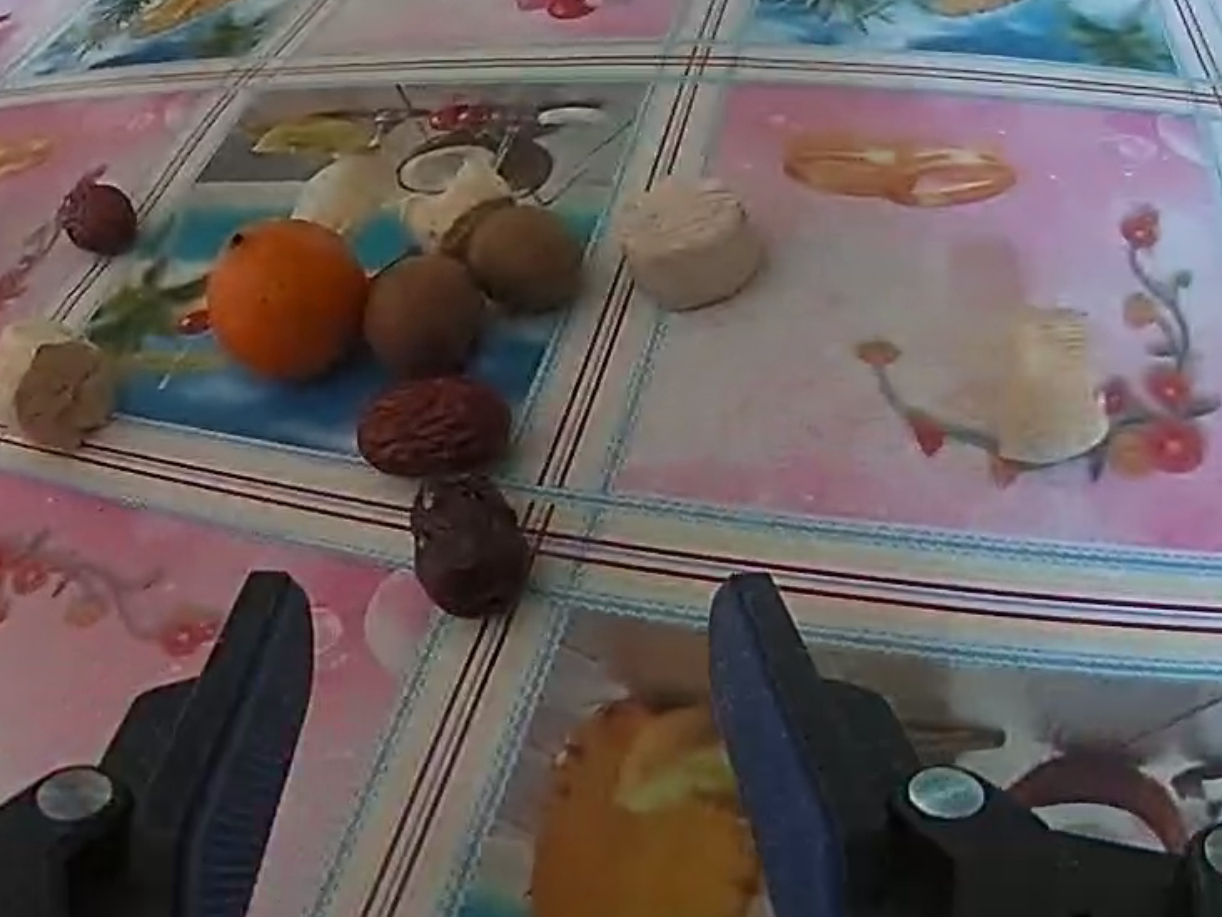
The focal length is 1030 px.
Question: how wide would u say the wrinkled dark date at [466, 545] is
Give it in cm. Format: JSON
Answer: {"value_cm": 1.9}

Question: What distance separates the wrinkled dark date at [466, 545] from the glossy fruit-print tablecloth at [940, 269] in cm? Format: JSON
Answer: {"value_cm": 11.2}

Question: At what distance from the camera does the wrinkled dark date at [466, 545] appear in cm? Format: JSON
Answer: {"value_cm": 15.7}

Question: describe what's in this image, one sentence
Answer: A two-jawed gripper faces a patterned tabletop scattered with an orange fruit, wrinkled dark red dried fruits, round brown items and pale chunky pieces.

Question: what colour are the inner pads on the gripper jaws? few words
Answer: dark blue-purple

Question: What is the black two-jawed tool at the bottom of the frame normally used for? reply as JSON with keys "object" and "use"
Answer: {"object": "gripper", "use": "grasping and picking up objects"}

